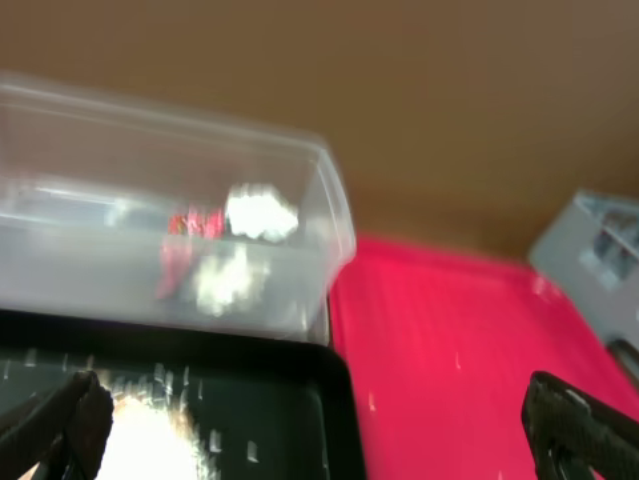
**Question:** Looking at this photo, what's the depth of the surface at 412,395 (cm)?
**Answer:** Roughly 35 cm.

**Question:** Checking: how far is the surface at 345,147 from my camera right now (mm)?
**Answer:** That's 630 mm.

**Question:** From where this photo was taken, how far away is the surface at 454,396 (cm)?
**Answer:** It's roughly 36 cm from the lens.

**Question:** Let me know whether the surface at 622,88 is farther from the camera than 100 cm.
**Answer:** no

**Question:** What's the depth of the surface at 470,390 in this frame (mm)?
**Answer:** The camera is 373 mm from the surface at 470,390.

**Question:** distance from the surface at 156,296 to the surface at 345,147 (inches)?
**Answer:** Around 15 in.

